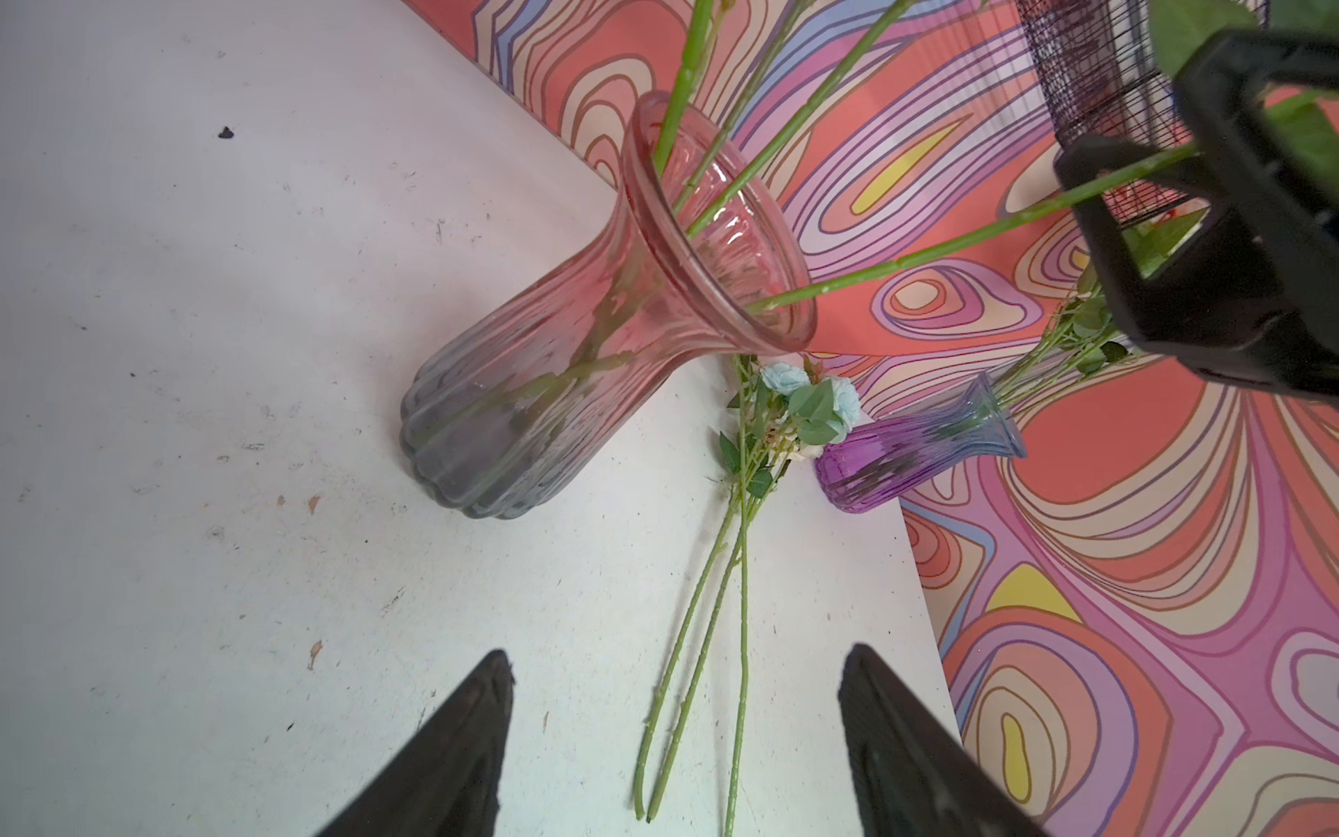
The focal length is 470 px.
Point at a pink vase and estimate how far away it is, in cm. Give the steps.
Location: (513, 405)
Opposite edges: (483, 516), (756, 181)
Size in the image = √((756 - 483)² + (516 - 181)²) = 432 px
Physical size ≈ 21.1 cm
Distance = focal length · physical size / size in the image = 470 · 21.1 / 432 = 23.0 cm
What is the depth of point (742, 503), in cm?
43.8
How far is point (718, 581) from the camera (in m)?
0.415
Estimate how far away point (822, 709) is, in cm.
44.9
